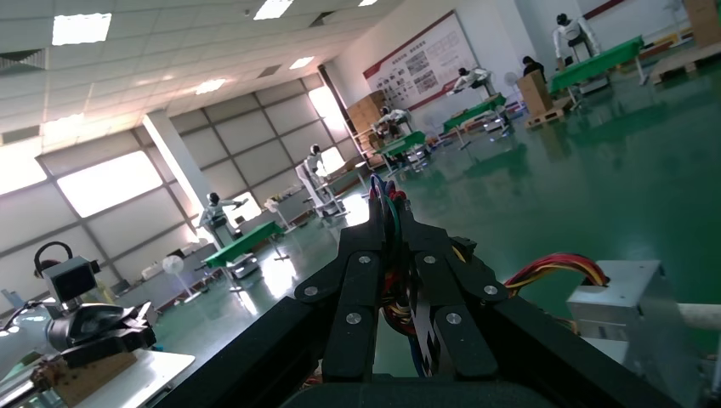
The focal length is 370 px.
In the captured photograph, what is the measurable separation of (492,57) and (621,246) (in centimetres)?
689.3

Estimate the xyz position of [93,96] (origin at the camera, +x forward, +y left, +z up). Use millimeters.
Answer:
(5415, 3996, 1641)

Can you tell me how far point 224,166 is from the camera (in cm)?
845.6

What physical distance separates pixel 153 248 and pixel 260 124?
12.438 ft

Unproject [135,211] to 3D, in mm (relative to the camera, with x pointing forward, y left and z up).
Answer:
(7067, 4382, -70)

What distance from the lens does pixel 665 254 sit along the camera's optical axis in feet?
6.836

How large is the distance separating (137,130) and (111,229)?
2.052 metres

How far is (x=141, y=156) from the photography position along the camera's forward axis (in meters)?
7.340

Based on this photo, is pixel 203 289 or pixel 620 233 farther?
pixel 203 289

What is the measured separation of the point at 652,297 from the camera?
0.360m

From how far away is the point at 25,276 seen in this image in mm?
5936

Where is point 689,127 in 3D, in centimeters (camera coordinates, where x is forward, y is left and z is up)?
(346.1, -306.6, 75.2)

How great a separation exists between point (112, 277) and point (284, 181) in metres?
4.105

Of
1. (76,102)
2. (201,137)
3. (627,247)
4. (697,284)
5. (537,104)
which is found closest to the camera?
(697,284)

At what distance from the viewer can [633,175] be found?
3125 millimetres

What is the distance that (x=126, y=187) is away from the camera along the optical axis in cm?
706.7

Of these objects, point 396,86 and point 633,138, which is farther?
point 396,86

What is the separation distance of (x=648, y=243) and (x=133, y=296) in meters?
7.338

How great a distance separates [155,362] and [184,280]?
5.108m

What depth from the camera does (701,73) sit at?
4.767 metres

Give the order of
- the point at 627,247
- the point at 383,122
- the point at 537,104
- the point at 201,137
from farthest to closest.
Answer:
the point at 383,122 → the point at 201,137 → the point at 537,104 → the point at 627,247

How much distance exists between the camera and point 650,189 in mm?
2790

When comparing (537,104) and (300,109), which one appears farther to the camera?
(300,109)
